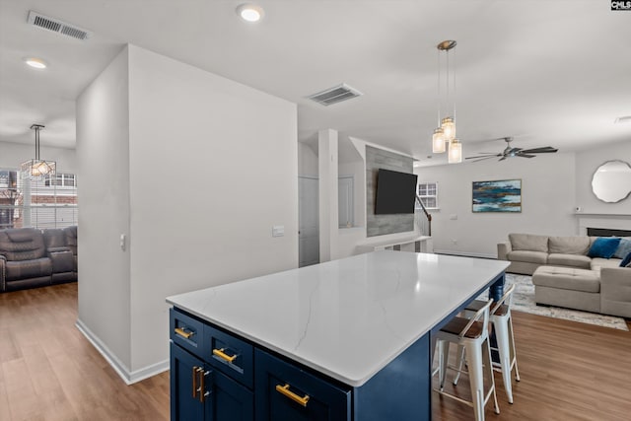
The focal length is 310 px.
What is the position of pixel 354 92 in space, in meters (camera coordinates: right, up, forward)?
(0.43, 1.29, 3.40)

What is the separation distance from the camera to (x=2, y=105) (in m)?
3.78

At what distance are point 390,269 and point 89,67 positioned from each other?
3165 millimetres

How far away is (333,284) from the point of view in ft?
6.19

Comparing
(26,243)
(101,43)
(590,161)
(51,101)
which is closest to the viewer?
(101,43)

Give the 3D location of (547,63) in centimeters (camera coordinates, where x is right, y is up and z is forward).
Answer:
(207, 131, 277)

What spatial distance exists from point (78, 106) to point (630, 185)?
961 cm

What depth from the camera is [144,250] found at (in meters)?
2.46

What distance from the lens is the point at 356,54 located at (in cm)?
261

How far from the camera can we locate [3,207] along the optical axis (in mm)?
5777

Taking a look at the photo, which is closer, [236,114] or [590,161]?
[236,114]

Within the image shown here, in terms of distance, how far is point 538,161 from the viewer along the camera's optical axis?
7566mm

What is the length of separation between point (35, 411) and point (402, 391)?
2.47 m

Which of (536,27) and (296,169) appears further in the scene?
(296,169)

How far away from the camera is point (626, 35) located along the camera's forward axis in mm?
2328

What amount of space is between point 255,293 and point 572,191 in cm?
834

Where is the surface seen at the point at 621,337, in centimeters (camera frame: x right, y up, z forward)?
(312, -130, 318)

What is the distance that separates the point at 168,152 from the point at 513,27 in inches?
109

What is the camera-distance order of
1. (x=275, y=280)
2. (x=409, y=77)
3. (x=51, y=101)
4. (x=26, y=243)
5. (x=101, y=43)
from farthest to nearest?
1. (x=26, y=243)
2. (x=51, y=101)
3. (x=409, y=77)
4. (x=101, y=43)
5. (x=275, y=280)

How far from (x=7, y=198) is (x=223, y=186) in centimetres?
562

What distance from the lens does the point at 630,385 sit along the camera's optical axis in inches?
91.0

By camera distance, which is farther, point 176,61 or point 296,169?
point 296,169

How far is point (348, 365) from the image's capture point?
934mm
